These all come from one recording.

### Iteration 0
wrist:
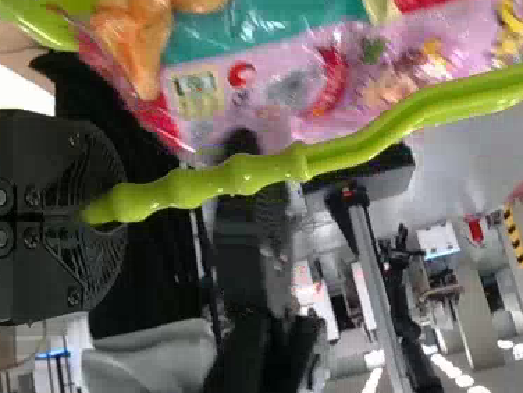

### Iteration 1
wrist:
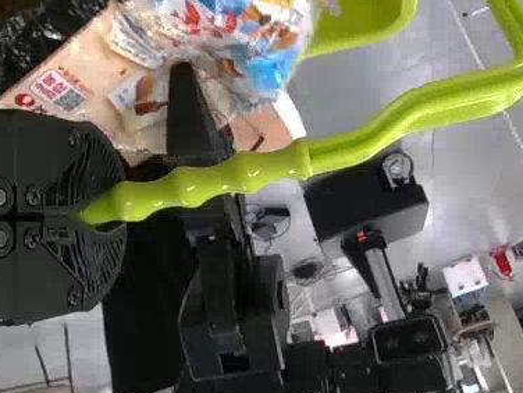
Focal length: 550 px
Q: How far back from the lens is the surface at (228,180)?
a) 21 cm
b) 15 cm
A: a) 21 cm
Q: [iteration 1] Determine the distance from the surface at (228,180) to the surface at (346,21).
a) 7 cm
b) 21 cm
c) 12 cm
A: b) 21 cm
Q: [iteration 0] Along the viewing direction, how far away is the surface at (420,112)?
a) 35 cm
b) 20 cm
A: b) 20 cm
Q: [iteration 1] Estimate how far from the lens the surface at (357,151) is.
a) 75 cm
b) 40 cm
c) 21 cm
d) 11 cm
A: c) 21 cm
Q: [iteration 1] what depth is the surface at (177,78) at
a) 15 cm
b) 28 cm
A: b) 28 cm
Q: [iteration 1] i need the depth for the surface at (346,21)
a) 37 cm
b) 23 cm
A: a) 37 cm
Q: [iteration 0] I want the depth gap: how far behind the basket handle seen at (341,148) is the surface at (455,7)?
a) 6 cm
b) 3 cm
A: a) 6 cm
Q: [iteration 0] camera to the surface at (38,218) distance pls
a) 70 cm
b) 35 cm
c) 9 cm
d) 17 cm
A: d) 17 cm
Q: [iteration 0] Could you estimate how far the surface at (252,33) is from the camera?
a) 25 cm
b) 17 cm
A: a) 25 cm
